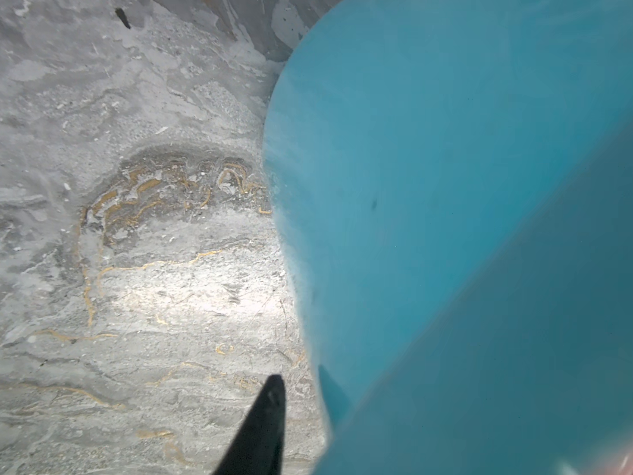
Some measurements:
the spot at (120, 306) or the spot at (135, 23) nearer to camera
the spot at (135, 23)
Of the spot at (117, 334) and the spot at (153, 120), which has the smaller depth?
the spot at (153, 120)
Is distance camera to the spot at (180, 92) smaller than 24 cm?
yes
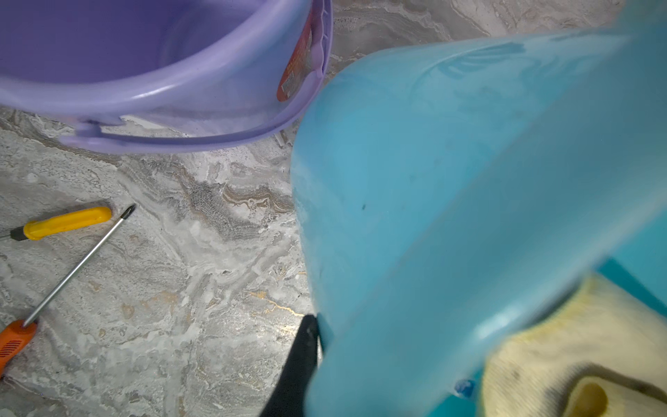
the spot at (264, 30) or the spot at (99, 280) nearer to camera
the spot at (264, 30)
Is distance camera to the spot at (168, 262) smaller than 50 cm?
yes
